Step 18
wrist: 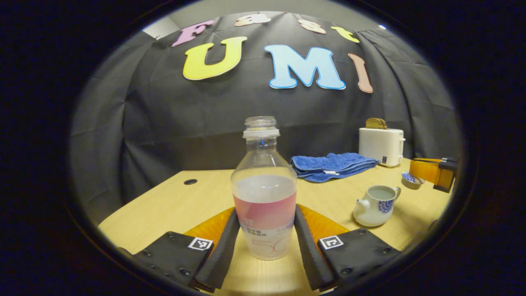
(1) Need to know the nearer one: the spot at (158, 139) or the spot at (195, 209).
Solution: That would be the spot at (195, 209).
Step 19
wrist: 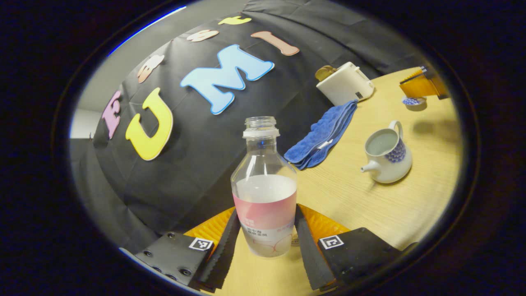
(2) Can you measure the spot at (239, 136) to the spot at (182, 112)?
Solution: The distance is about 29.9 cm.
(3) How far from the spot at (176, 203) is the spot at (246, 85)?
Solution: About 72.7 cm.
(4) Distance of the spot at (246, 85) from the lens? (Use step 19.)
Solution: The depth is 51.3 cm.
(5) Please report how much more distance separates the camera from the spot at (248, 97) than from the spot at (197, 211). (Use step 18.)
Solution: About 24.8 cm.
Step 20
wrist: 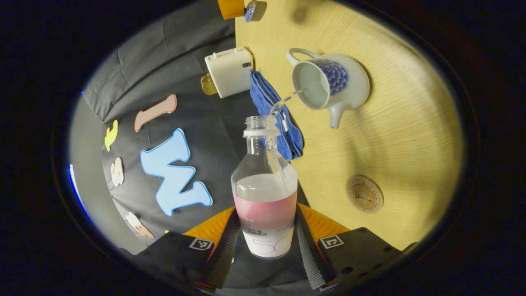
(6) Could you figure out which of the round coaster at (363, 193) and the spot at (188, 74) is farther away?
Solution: I'd go with the spot at (188, 74).
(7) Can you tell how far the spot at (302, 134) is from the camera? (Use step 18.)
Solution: Roughly 55.2 cm from the viewpoint.
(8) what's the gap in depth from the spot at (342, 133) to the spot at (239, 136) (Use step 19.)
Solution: Estimated 14.2 cm.
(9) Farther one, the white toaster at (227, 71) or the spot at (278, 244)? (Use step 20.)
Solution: The white toaster at (227, 71) is further away.
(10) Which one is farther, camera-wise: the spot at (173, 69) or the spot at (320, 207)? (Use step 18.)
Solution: The spot at (173, 69) sits farther back.
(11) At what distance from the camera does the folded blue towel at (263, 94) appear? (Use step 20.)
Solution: Estimated at 39.4 cm.
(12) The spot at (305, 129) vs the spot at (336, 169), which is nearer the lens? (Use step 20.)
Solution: The spot at (336, 169) is closest.
